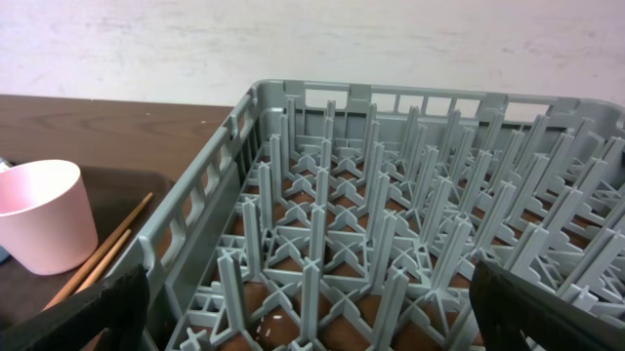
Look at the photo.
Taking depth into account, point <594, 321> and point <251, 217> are 8in apart.
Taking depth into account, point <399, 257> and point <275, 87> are 11in apart.
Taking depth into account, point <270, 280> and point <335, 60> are 16in apart.
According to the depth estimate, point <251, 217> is 10in from the camera.
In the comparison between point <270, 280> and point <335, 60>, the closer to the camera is point <270, 280>.
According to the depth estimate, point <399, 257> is 11in from the camera.
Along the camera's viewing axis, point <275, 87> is 18in out.
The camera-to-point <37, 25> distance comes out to 22in.
